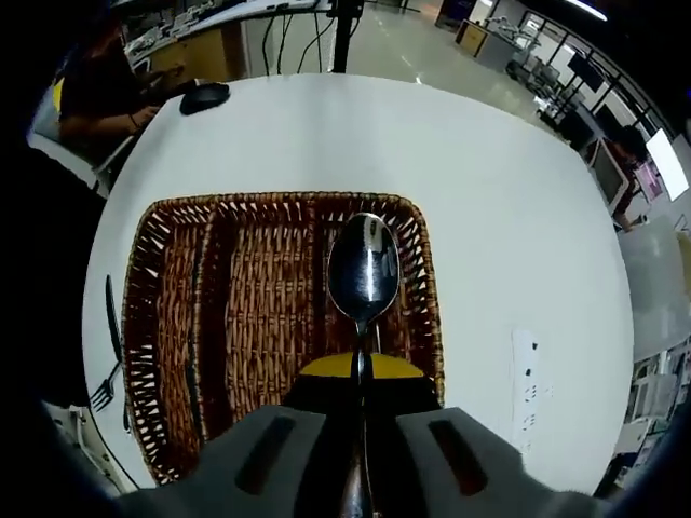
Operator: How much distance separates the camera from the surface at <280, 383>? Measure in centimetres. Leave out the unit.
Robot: 15.2
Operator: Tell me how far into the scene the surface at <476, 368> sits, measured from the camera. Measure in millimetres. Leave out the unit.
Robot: 185
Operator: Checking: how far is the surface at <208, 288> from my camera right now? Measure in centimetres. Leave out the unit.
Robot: 14.7
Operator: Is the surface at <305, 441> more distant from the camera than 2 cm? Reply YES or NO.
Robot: YES
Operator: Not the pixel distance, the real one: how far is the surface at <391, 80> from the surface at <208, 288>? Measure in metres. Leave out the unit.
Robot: 0.449
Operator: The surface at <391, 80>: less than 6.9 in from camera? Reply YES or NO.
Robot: NO
